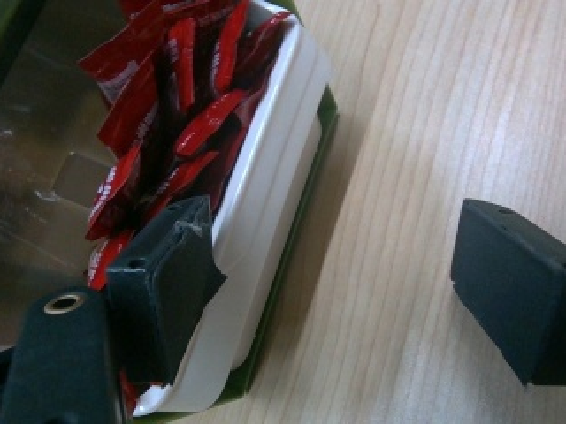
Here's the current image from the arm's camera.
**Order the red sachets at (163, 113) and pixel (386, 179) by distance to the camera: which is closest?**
the red sachets at (163, 113)

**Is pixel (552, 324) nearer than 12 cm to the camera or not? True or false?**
true

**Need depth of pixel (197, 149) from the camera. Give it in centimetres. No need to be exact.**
approx. 11 cm

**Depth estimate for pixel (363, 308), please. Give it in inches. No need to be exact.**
approx. 6 in

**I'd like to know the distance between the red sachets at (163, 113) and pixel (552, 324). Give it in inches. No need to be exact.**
approx. 4 in

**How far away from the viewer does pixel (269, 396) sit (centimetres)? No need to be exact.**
approx. 16 cm

